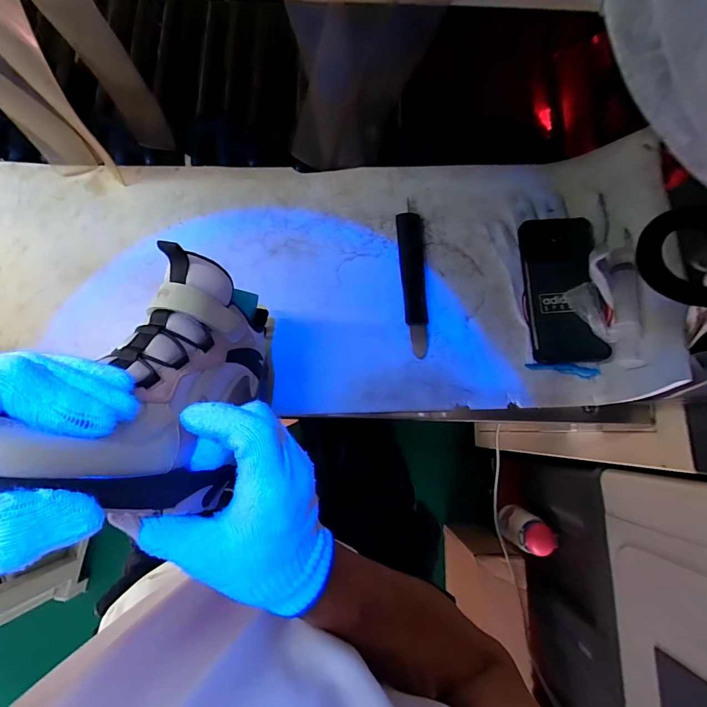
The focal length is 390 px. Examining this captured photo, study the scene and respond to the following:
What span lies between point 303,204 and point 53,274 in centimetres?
30.3

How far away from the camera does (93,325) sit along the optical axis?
44.5cm

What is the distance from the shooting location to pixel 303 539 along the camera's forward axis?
258 mm

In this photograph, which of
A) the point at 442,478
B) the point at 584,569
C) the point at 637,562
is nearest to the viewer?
the point at 637,562

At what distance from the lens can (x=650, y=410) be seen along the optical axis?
432mm

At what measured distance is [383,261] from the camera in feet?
1.497

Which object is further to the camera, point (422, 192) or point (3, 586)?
point (3, 586)

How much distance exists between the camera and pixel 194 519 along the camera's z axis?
0.246m

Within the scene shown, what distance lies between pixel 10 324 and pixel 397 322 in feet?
1.433

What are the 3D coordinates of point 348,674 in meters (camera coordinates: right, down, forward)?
(-0.003, 0.214, 0.260)

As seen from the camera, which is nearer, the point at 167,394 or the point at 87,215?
the point at 167,394

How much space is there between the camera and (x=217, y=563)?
0.238 meters

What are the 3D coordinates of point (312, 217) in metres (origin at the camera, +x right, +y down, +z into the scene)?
(-0.049, -0.163, 0.467)

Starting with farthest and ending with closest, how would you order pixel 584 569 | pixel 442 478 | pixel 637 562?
pixel 442 478 → pixel 584 569 → pixel 637 562

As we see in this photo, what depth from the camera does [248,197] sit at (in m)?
0.474

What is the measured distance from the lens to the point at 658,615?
515mm

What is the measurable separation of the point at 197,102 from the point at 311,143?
22.5cm

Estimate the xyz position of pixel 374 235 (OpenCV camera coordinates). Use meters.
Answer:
(0.025, -0.141, 0.462)

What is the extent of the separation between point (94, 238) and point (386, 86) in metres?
0.372

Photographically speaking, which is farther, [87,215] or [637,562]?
[637,562]

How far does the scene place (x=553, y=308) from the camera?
42.5 cm

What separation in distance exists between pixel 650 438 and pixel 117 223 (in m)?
0.666

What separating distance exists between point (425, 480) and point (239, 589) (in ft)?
3.057
